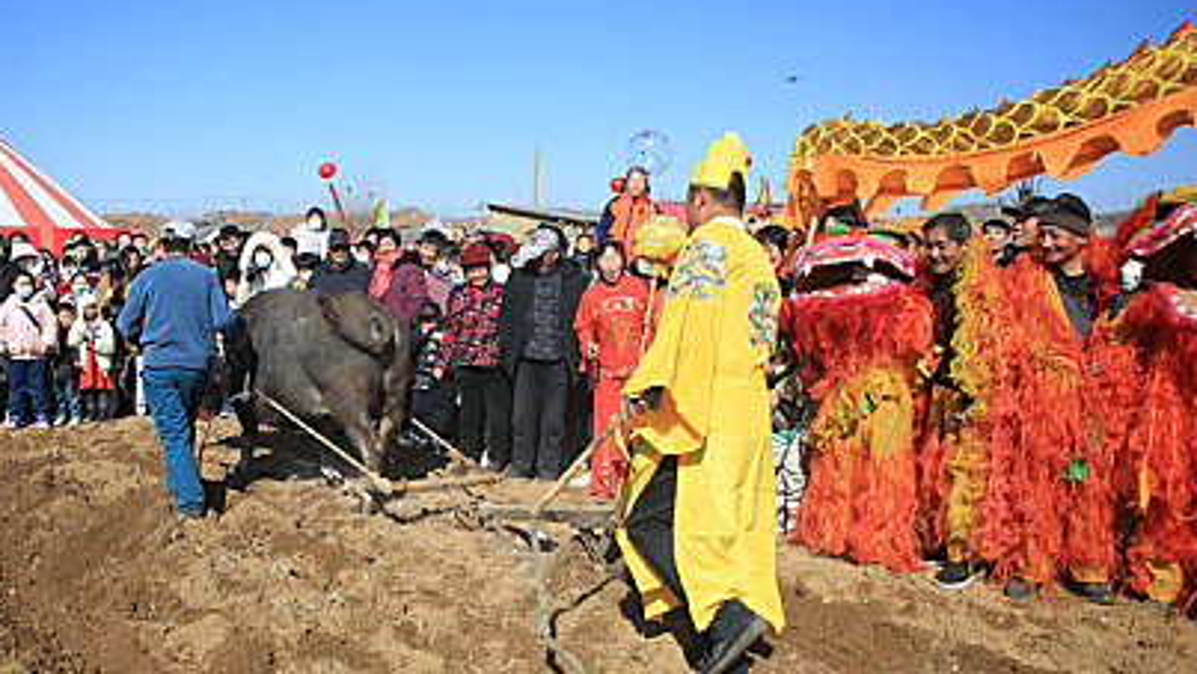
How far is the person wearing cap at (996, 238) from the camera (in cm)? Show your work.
Opposite edges: (990, 218), (1009, 260)
Physical size: about 36.1 cm
Apparent size = sqrt((1009 - 990)^2 + (260 - 218)^2) = 46 px
Focal length: about 850 px
Depth = focal length * physical size / apparent size = 850 * 36.1 / 46 = 667.1 cm
